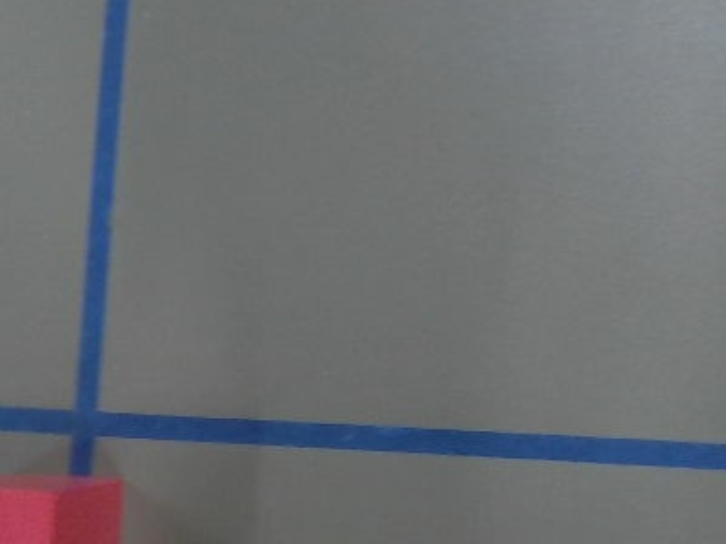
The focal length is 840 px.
What's the distance from my viewpoint to point <426, 426> in centimeters? Answer in JSON.

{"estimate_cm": 32.5}

Can you tell how far point <37, 257> is from the camera in centimeters? Answer in JSON.

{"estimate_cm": 36.3}

Please give distance of point <97, 299> from point <483, 80>. [centimeters] Answer in JSON.

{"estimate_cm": 18.1}

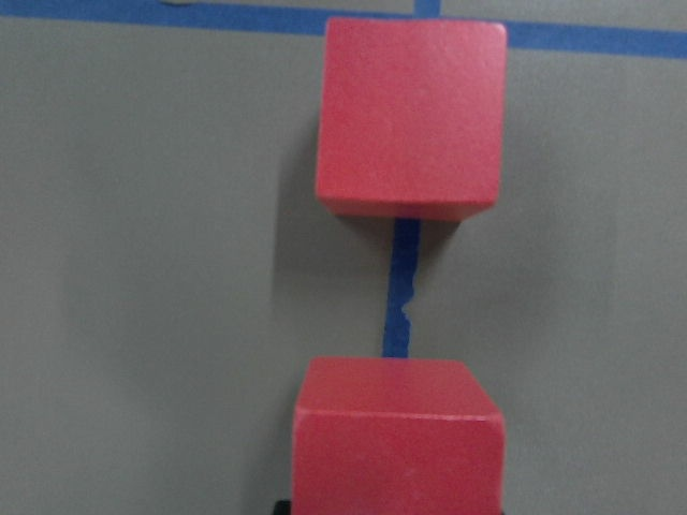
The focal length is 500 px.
What's the distance from my viewpoint to point <59, 130> in centimeters? Answer in JSON.

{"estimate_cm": 19.1}

Can you tell how far point <74, 374> is from the camera in centimeters? Answer in JSON.

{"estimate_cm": 18.9}

Please give distance of point <61, 103> from point <382, 58>. [centimeters] Answer in JSON.

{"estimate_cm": 13.3}

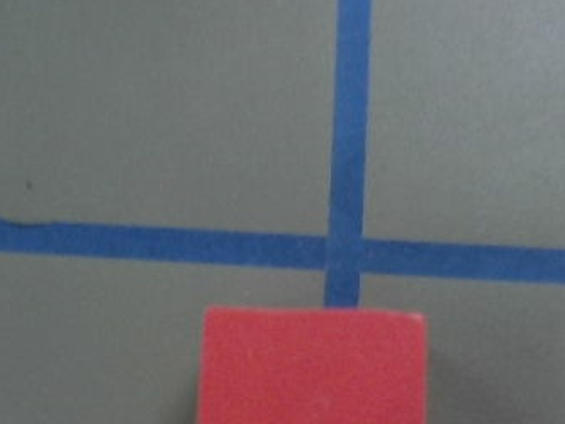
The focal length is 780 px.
What's the distance from my viewpoint to point <404, 360> in centimeters? Answer in JSON.

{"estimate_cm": 16.9}

Can you tell how far point <491, 39> is from the camera in centimeters? Answer in JSON.

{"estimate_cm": 23.6}

Please give distance of point <114, 85> from point <491, 39>. [centimeters] Answer in JSON.

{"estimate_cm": 11.4}

